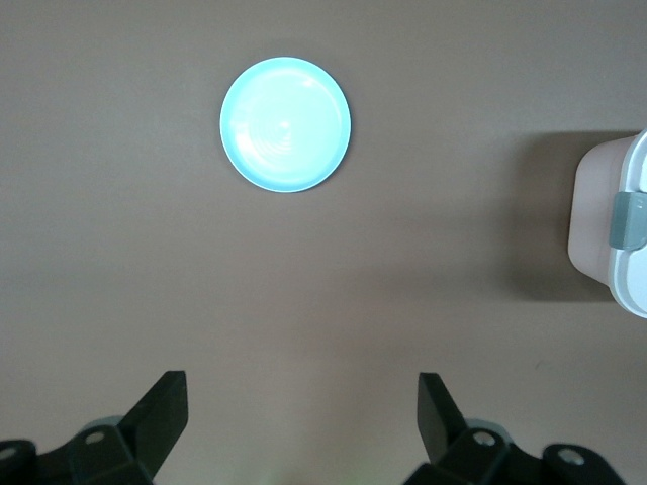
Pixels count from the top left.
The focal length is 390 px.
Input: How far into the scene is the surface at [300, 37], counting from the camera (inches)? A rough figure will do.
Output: About 22 in from the camera.
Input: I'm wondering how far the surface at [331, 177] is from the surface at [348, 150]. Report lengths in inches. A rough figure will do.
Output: Just about 2 in.
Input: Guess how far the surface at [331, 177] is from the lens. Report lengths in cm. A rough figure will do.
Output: 58 cm from the camera.
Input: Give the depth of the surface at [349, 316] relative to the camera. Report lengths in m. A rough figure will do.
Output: I'd say 0.62 m.
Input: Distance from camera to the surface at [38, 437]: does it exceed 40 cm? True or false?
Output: true
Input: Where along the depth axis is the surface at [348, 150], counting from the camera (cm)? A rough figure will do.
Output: About 57 cm.
